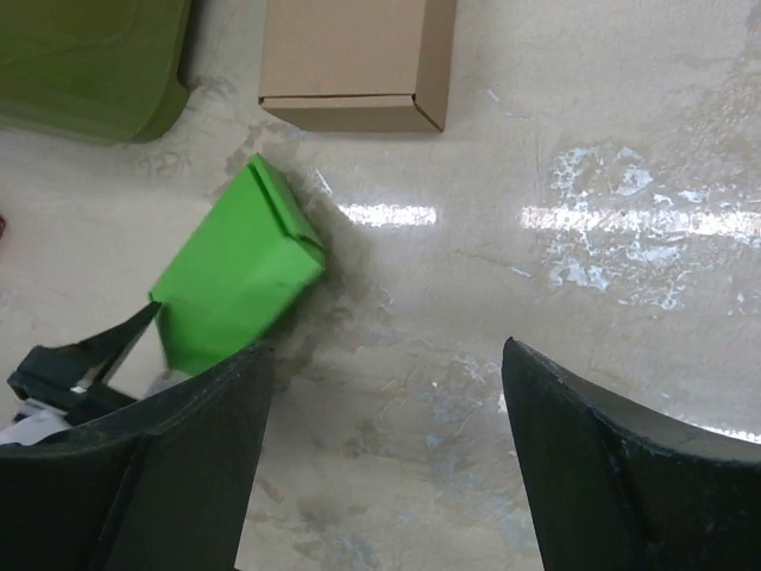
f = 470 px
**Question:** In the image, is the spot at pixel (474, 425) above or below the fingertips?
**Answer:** Below

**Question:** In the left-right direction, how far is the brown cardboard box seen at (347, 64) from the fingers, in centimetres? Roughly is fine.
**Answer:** 2 centimetres to the left

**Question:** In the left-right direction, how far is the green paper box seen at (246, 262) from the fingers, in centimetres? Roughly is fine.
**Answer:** 8 centimetres to the left

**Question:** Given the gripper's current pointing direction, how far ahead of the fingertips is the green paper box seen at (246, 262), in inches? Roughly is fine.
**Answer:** About 4 inches

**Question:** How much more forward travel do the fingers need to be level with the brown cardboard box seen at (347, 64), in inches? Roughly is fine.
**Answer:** About 6 inches

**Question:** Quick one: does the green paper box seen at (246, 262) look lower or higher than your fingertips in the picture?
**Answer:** Higher

